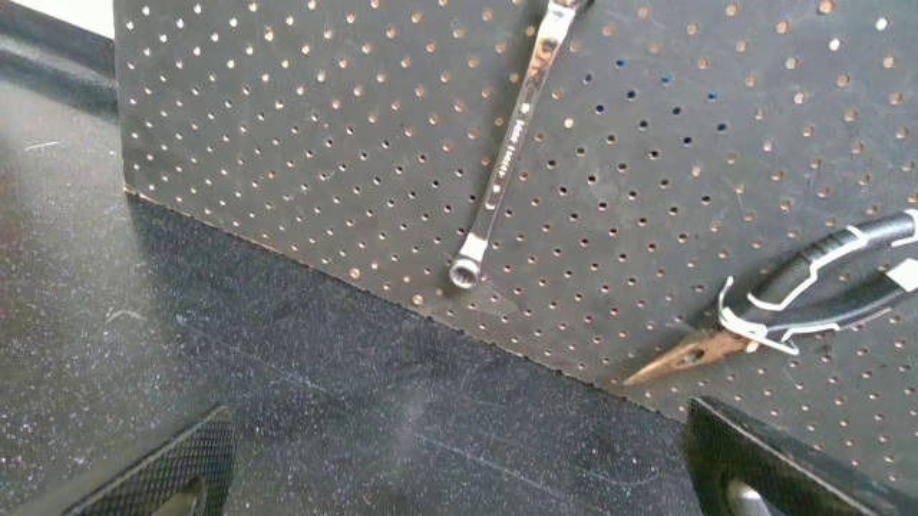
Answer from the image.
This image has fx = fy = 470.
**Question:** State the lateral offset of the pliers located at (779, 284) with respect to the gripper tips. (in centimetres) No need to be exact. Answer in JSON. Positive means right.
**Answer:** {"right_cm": 17}

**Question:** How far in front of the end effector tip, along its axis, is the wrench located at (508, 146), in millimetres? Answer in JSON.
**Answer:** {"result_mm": 198}

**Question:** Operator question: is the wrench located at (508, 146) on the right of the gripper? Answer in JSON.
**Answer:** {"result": true}

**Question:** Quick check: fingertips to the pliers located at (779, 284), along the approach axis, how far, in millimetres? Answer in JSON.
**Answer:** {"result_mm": 155}

